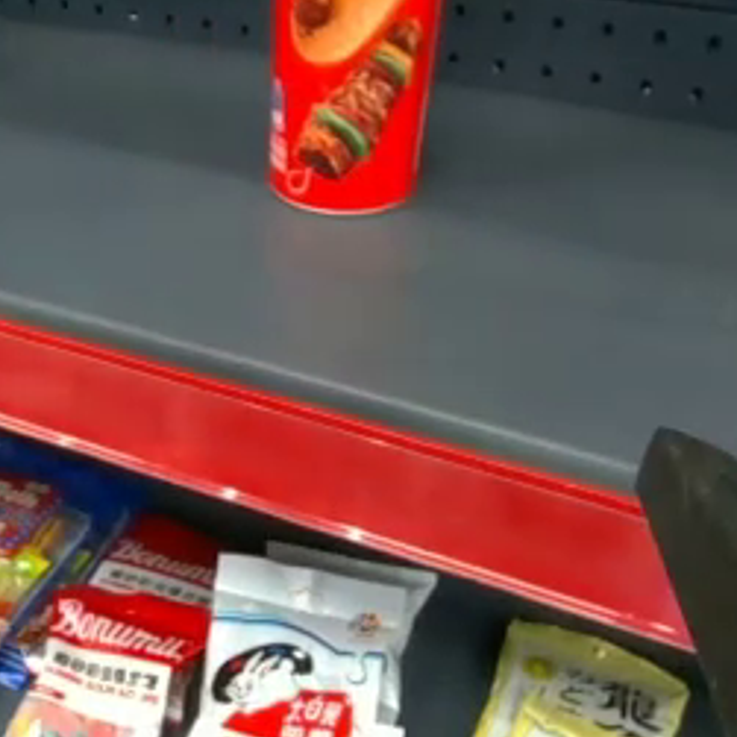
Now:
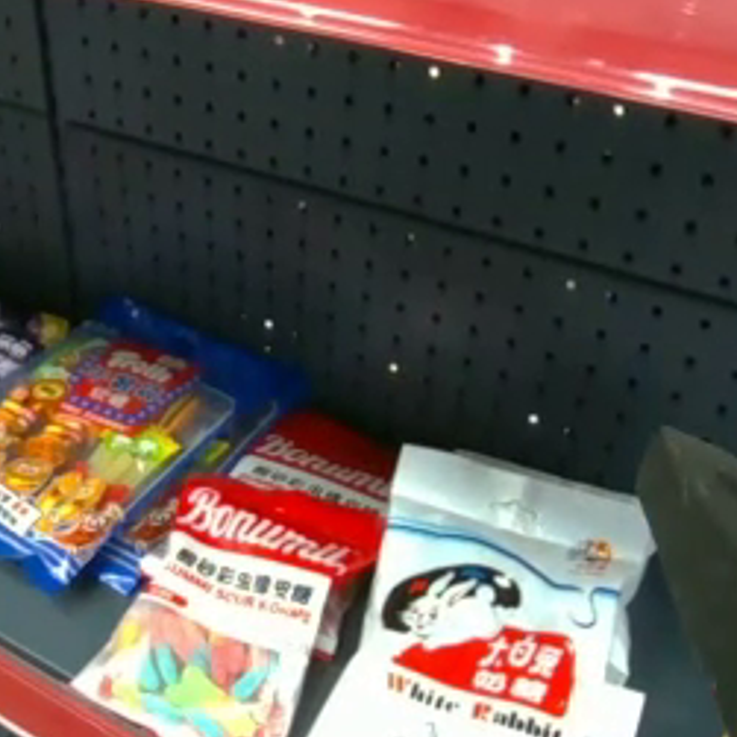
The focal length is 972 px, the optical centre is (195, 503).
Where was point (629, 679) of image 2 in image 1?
[398, 718]
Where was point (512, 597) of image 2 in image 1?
[306, 666]
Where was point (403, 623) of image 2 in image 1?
[227, 696]
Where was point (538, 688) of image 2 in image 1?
[327, 735]
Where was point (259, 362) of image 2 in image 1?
[108, 476]
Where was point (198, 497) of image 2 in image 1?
[66, 608]
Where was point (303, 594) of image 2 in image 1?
[151, 681]
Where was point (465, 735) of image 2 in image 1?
out of view
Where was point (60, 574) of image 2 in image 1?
out of view
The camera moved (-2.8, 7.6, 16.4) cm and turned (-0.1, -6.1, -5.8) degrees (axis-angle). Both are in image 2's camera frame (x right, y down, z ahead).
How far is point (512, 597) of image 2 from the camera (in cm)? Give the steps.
Same point in image 1: (306, 666)
Lens distortion: small
Corrected for the turn = (306, 666) rotated by (0.1, 6.1, 5.8) degrees = (395, 683)
Parallax in x = 395 - 512 = -117 px
Pixels from centre = 395 - 195 = 200 px
Depth = (focal length · move right - pixels from centre · move ahead) / parallax = (972 · (-2.8) - 200 · 16.4) / (-117) = (-2721.6 - 3280) / (-117) = -6001.6 / (-117) = 51.3 cm
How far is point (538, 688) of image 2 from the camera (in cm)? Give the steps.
Same point in image 1: (327, 735)
Lens distortion: small
Corrected for the turn = (327, 735) rotated by (0.1, 6.1, 5.8) degrees = (409, 755)
Parallax in x = 409 - 538 = -129 px
Pixels from centre = 409 - 195 = 214 px
Depth = (focal length · move right - pixels from centre · move ahead) / parallax = (972 · (-2.8) - 214 · 16.4) / (-129) = (-2721.6 - 3509.6) / (-129) = -6231.2 / (-129) = 48.3 cm
